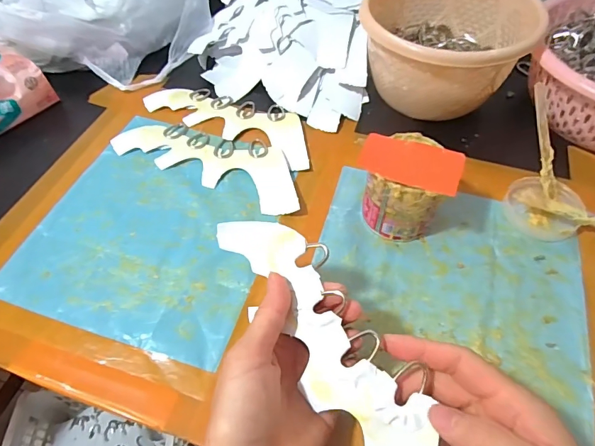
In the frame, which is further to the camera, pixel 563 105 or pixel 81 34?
pixel 81 34

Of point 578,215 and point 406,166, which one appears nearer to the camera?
point 406,166

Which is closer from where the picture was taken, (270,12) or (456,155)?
(456,155)

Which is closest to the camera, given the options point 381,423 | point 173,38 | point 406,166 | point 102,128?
point 381,423

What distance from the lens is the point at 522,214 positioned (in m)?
0.384

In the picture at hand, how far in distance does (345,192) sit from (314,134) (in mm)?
92

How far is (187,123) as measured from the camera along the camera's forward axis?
469mm

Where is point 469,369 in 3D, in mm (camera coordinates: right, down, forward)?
(98, 84, 234)

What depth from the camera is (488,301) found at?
33.8 centimetres

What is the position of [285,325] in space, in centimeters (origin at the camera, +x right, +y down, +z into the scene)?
(-0.8, 6.6, 25.7)

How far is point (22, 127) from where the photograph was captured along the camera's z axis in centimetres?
48.5

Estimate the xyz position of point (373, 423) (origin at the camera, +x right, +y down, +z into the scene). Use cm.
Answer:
(4.4, 11.8, 23.7)

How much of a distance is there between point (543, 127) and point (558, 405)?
241mm

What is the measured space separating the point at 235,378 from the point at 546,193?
339 millimetres

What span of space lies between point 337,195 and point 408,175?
0.097 meters

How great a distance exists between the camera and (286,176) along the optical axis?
409mm

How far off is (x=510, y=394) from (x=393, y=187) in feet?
0.528

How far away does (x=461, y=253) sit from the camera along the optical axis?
0.365 meters

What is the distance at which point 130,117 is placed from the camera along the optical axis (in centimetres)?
48.1

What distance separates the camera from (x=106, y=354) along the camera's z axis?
31.5 centimetres

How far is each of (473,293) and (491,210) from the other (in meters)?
0.092

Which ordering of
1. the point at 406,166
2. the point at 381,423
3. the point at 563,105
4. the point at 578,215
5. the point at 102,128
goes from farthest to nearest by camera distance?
the point at 102,128
the point at 563,105
the point at 578,215
the point at 406,166
the point at 381,423

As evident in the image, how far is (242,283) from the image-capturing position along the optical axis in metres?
0.346
